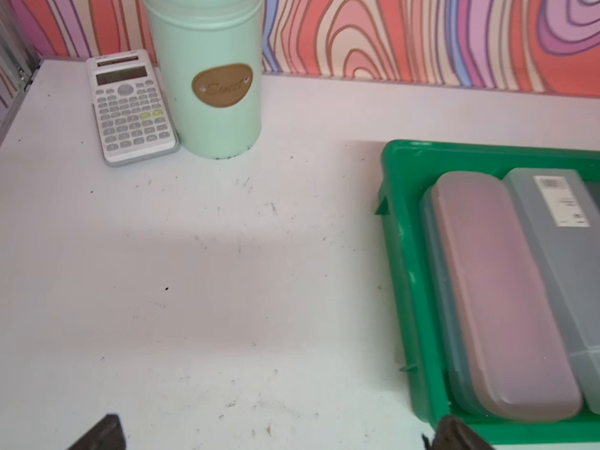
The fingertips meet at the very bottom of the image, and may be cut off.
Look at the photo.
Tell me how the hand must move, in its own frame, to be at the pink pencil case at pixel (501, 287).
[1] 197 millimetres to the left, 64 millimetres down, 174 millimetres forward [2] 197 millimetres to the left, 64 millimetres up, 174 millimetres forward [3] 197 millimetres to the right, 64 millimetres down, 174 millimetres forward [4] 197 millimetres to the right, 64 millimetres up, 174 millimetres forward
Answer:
[3]
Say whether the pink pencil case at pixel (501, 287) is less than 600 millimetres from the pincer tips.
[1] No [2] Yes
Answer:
[2]
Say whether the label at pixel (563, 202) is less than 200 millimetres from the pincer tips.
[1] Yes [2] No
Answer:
[2]
